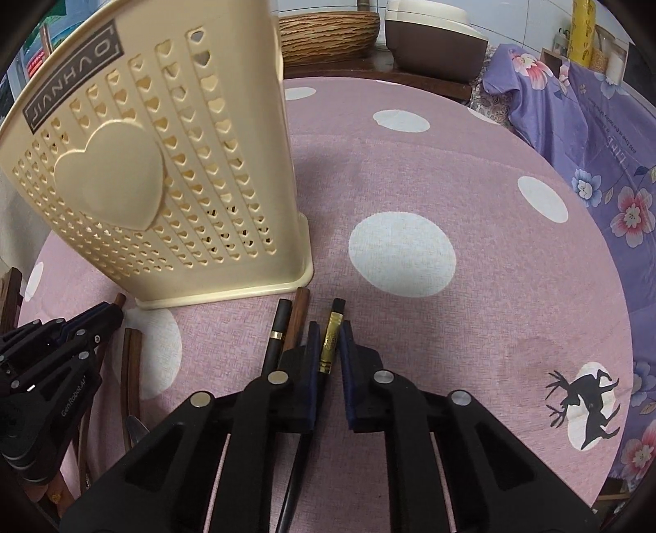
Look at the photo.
Camera-to-cream perforated utensil holder at [156, 163] range? Write numbers in words.
six centimetres
Compute the depth of the spot at [344, 125] in camera coordinates. Write numbers in words.
twenty-five centimetres
How far is the spot at [391, 317] to the cream perforated utensil holder at [156, 163]? Write numbers in words.
thirteen centimetres
how far away is the spot at [391, 317] from the camera in this shot
Write numbers in words.
thirteen centimetres
What distance separates the spot at [146, 112] from the camera? Write numbers in words.
five centimetres
Of the spot at [333, 268] and the spot at [400, 341], which is a longer way from the camera?
the spot at [333, 268]
